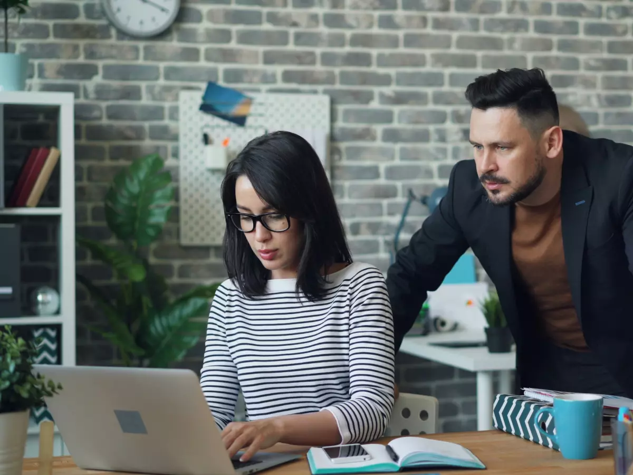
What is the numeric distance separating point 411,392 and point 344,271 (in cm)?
195

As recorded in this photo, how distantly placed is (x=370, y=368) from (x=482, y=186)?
696 millimetres

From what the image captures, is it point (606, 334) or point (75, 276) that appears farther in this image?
point (75, 276)

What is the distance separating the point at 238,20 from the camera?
130 inches

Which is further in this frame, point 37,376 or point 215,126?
point 215,126

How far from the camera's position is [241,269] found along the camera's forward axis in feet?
5.66

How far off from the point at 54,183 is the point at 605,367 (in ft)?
7.24

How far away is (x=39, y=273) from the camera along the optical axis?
122 inches

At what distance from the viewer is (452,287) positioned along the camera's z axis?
3.41 metres

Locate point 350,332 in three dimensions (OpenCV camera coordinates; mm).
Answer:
(70, 196, 1595)

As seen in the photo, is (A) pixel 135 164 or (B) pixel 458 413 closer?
(A) pixel 135 164

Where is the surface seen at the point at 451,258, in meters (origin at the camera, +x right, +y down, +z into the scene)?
(0.38, 0.06, 2.16)

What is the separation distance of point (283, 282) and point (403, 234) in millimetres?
1864

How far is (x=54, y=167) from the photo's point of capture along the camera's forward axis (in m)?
2.94

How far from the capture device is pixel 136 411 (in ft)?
3.70

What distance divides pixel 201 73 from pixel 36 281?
1.10 meters

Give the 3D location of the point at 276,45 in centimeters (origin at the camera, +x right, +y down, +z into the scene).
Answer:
(-17, -83, 334)

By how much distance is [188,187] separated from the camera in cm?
325

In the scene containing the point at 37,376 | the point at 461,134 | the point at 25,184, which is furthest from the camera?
the point at 461,134

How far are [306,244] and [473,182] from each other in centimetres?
63

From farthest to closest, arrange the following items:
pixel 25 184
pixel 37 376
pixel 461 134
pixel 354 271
pixel 461 134 → pixel 25 184 → pixel 354 271 → pixel 37 376

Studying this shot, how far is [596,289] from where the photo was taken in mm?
1878

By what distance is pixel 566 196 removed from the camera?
1890 millimetres
